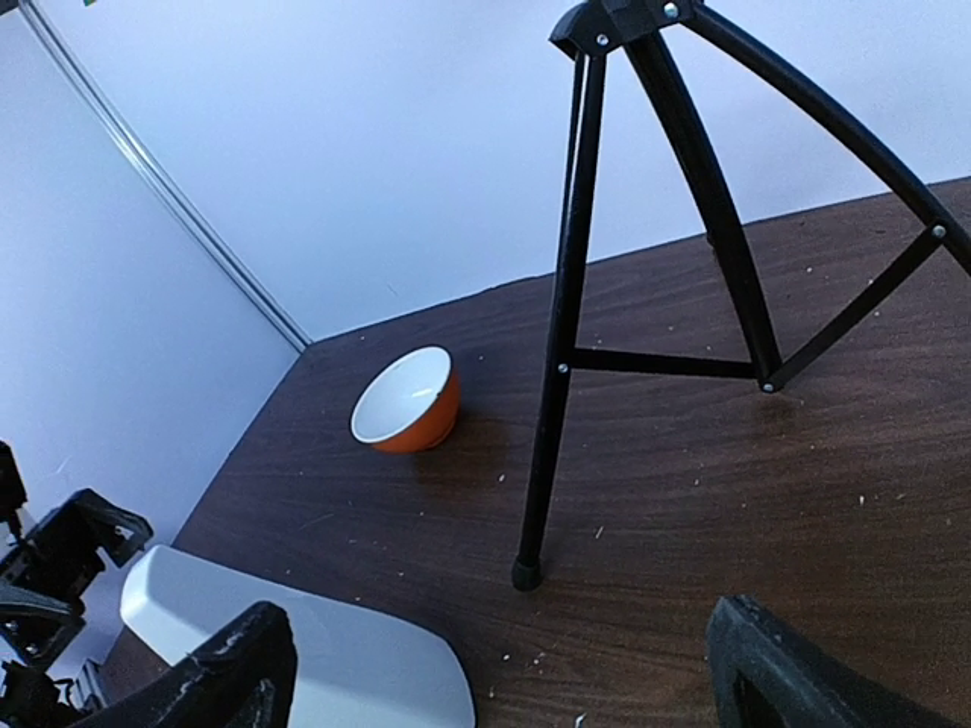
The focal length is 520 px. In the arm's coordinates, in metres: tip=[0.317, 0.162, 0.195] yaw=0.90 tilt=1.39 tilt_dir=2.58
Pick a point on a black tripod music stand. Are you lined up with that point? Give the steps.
Black tripod music stand: pixel (595, 29)
Where the gripper would land if it went straight down: below the picture
Offset right in the picture ≈ 0.090 m
Offset up in the picture ≈ 0.176 m
Picture right, in the arm's axes = (cos(yaw), sin(yaw)) = (cos(0.90), sin(0.90)) = (0.622, 0.783)
Picture up, in the arm's axes = (-sin(yaw), cos(yaw)) = (-0.783, 0.622)
Move = offset right × picture right + offset up × picture up = 0.090 × (0.622, 0.783) + 0.176 × (-0.783, 0.622) = (-0.082, 0.180) m
Target = tip + move = (0.317, 0.162) + (-0.082, 0.180) = (0.235, 0.342) m
Distance to move = √((-0.082)² + 0.180²) = 0.198 m
Lined up (within 0.02 m)? 0.198 ≥ 0.02, so no
